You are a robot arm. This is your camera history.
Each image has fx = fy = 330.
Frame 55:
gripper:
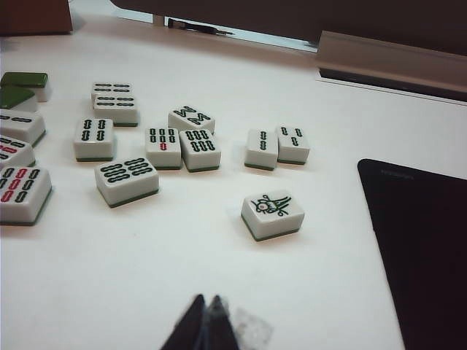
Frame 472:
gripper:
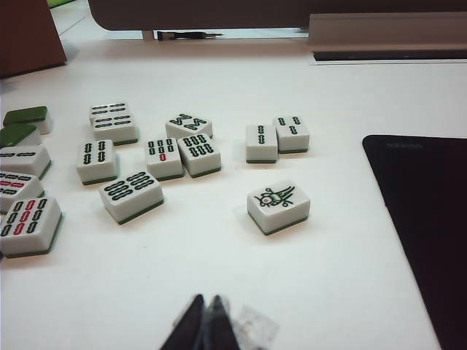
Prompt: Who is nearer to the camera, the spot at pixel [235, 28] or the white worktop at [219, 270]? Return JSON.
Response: {"answer": "white worktop at [219, 270]"}

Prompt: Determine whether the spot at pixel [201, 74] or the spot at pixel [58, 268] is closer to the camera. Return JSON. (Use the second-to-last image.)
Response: {"answer": "spot at pixel [58, 268]"}

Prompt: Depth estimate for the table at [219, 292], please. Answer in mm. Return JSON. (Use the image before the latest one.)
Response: {"answer_mm": 228}

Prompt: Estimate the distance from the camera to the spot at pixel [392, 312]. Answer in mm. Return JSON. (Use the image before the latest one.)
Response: {"answer_mm": 237}

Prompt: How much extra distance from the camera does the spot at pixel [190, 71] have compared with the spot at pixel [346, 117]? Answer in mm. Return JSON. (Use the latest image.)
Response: {"answer_mm": 132}

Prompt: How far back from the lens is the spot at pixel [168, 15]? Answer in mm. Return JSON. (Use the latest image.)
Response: {"answer_mm": 654}

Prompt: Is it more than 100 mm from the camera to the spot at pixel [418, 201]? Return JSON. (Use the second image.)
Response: {"answer": true}

